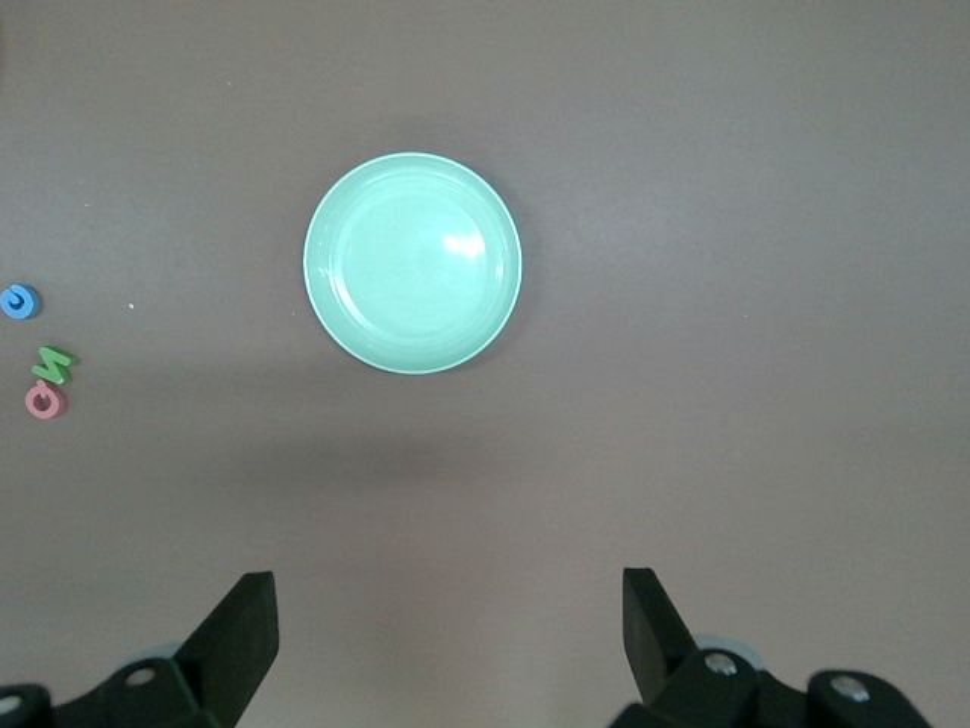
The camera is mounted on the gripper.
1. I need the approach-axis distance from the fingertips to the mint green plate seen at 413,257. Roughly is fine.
40 centimetres
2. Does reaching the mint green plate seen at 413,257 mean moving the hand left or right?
left
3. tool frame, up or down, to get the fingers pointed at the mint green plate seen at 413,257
up
